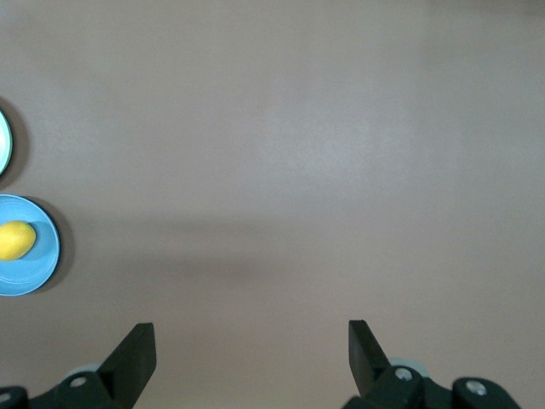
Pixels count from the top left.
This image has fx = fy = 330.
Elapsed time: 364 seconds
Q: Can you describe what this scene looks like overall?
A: The view shows a mostly bare, greyish-beige surface with soft light reflecting off it. At the left edge there is a blue dish holding a yellow lemon-like object, with part of another round item above it. Two black gripper fingers reach in from the bottom.
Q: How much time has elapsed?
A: 364 seconds
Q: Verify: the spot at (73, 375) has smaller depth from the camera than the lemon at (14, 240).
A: yep
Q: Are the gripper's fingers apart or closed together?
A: The gripper's fingers are apart.
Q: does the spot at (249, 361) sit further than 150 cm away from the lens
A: nope
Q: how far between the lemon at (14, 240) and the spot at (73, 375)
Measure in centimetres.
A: 64.8 cm
